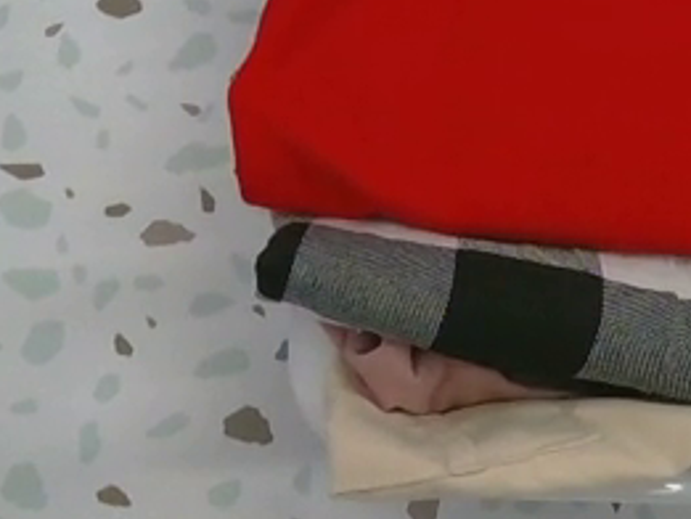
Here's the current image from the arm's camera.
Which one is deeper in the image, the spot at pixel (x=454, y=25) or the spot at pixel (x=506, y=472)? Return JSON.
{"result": "spot at pixel (x=454, y=25)"}
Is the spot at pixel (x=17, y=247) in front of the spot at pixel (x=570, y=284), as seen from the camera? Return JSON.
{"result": false}
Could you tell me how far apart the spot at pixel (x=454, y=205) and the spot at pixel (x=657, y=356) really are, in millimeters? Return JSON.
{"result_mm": 68}
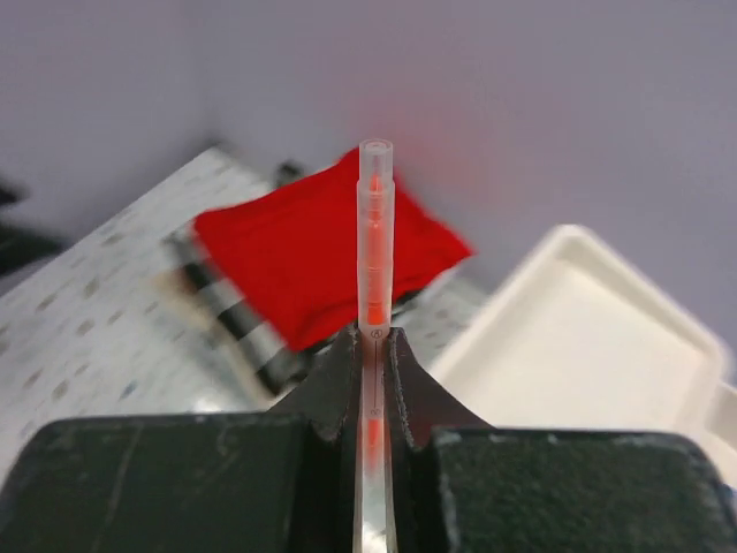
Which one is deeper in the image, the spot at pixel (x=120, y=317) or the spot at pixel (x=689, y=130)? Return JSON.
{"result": "spot at pixel (x=120, y=317)"}
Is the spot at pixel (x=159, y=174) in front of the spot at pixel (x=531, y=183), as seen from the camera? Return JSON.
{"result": false}
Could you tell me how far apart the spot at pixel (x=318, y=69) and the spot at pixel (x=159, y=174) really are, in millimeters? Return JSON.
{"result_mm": 394}
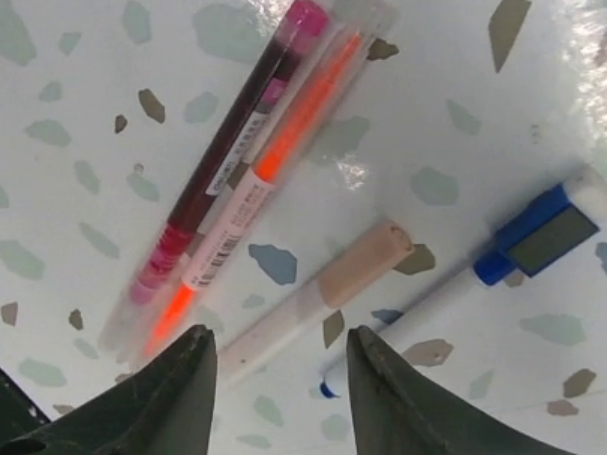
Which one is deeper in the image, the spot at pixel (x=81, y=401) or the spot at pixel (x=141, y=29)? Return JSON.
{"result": "spot at pixel (x=81, y=401)"}
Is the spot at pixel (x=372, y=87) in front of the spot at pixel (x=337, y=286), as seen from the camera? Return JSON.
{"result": true}
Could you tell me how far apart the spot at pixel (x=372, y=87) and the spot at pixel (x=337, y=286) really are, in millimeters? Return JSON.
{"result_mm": 60}
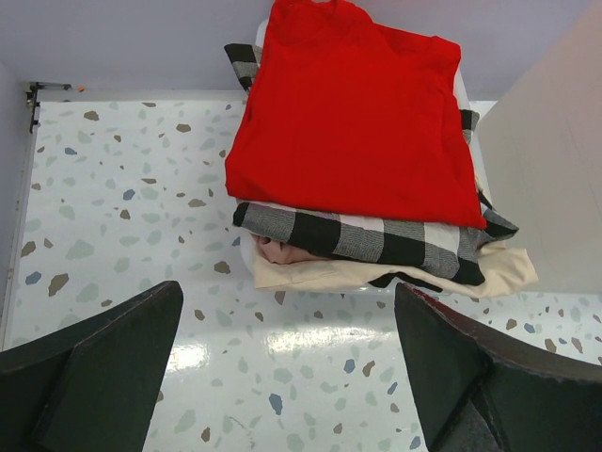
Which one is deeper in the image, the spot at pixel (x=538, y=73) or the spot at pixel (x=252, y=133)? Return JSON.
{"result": "spot at pixel (x=538, y=73)"}
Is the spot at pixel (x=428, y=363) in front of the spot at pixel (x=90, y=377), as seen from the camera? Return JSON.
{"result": false}
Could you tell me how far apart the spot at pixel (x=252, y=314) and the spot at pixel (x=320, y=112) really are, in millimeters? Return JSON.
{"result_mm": 233}
